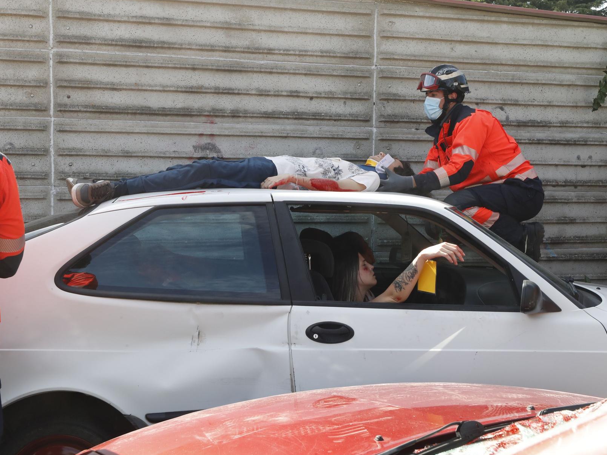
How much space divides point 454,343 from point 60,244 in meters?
1.83

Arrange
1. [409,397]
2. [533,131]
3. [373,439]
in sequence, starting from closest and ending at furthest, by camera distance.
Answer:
[373,439] → [409,397] → [533,131]

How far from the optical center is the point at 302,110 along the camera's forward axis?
5.69 meters

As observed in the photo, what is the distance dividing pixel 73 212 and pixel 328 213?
4.65 feet

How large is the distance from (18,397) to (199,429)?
0.98m

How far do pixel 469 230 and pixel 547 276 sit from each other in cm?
44

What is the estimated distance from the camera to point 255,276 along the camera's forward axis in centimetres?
287

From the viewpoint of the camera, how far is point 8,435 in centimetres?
255

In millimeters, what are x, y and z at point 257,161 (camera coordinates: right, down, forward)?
(-310, -448, 4191)

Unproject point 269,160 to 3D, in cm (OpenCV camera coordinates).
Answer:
(-23, -46, 427)

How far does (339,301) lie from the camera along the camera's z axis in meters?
2.90

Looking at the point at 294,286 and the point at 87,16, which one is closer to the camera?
the point at 294,286

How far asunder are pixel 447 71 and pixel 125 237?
3159mm

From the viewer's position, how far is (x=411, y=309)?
9.52ft

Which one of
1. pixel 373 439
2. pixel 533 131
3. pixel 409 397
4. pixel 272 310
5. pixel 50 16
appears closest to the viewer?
pixel 373 439

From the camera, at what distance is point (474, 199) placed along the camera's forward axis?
4.75 metres

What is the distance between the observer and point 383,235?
17.5ft

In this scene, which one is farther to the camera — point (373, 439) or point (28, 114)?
point (28, 114)

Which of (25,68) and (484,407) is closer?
(484,407)

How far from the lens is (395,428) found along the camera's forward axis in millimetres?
1890

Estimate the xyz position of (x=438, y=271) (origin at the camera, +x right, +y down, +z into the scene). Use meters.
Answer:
(0.74, 0.24, 3.45)

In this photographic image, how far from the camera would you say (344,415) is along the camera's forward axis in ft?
6.65

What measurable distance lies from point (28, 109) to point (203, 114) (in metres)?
1.45
